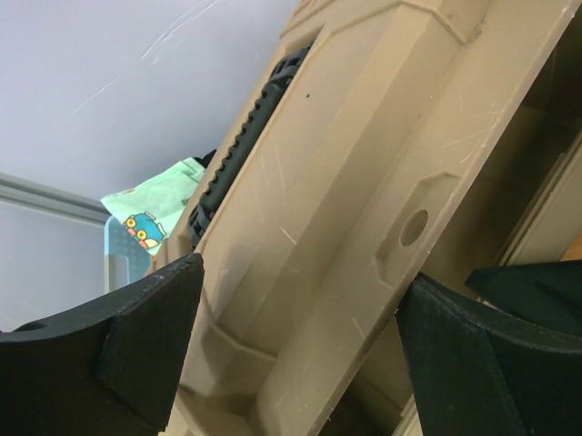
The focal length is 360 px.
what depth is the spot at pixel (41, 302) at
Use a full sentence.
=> The photo places the spot at pixel (41, 302) at a depth of 0.529 m.
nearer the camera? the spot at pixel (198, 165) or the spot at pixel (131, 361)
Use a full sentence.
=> Between the spot at pixel (198, 165) and the spot at pixel (131, 361), the one more in the foreground is the spot at pixel (131, 361).
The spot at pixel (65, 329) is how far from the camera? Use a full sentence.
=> The distance from the camera to the spot at pixel (65, 329) is 0.070 m.
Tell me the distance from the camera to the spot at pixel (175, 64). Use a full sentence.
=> The range from the camera to the spot at pixel (175, 64) is 0.385 m.
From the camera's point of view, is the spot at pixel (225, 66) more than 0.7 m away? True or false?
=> false
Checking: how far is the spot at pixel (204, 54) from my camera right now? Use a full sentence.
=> Measured from the camera, the spot at pixel (204, 54) is 0.379 m away.
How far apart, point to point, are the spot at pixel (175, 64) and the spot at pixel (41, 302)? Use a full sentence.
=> distance from the spot at pixel (175, 64) to the spot at pixel (41, 302) is roughly 0.414 m
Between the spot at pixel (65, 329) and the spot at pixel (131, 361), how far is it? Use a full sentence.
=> Measured in 3D, the distance from the spot at pixel (131, 361) to the spot at pixel (65, 329) is 0.023 m.
